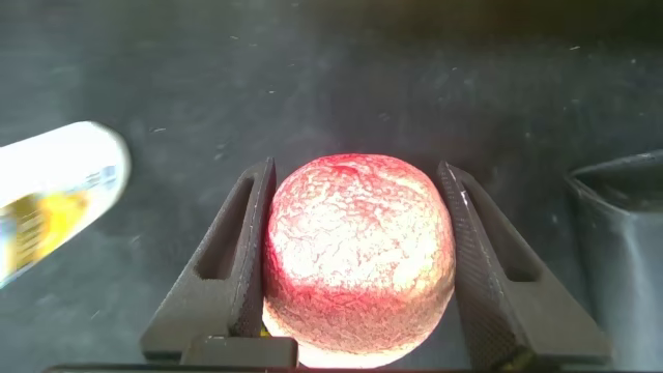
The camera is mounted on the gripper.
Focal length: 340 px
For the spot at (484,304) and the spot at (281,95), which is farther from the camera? The spot at (281,95).
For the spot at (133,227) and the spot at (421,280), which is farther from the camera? The spot at (133,227).
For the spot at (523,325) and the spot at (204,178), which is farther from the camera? The spot at (204,178).
